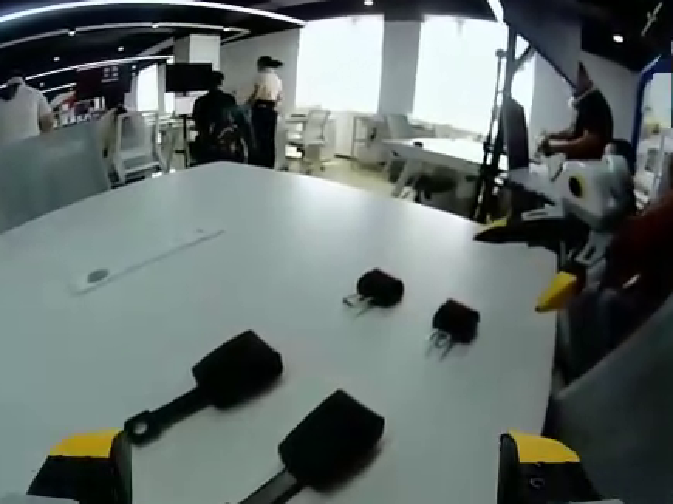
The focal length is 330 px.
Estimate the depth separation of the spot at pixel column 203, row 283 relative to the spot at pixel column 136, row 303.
5.8 cm
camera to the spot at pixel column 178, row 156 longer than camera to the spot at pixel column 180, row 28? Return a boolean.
False
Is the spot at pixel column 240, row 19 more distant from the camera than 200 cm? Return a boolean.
True
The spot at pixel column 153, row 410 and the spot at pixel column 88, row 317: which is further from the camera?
The spot at pixel column 88, row 317
